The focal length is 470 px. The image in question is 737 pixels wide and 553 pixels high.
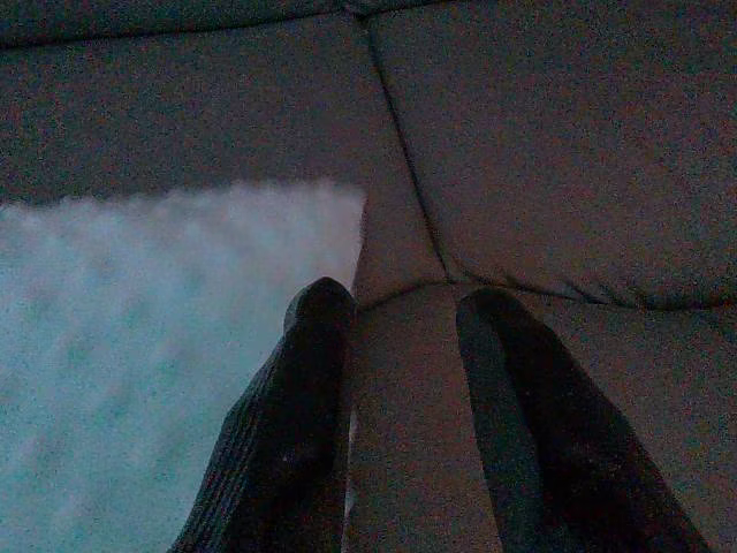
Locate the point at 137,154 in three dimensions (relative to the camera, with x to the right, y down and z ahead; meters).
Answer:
(-0.149, -0.075, 0.299)

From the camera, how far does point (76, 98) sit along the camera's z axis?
0.32 m

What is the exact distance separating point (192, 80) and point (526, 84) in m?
0.26

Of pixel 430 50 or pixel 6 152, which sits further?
pixel 430 50

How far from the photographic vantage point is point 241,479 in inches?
2.20

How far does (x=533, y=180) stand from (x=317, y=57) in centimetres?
20.2

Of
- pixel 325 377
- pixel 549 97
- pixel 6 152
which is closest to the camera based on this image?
pixel 325 377

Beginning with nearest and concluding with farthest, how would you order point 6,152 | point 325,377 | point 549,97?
1. point 325,377
2. point 6,152
3. point 549,97

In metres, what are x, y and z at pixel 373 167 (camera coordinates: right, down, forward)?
(0.003, -0.074, 0.333)

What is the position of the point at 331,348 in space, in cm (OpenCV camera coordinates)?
(-0.6, 1.2, 7.3)

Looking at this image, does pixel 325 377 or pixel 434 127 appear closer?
pixel 325 377

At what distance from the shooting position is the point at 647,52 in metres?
0.38

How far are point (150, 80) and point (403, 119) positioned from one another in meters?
0.19

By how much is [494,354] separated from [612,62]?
0.40 m

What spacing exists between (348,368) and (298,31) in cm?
39.7

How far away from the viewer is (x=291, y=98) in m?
0.35

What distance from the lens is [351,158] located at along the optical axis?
33.2cm

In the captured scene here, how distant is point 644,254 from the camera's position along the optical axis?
0.33 meters

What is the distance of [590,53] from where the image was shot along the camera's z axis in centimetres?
38.3

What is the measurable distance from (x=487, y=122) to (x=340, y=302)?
12.21 inches

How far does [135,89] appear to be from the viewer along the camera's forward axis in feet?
1.08

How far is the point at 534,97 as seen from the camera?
366mm

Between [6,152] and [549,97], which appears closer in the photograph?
[6,152]
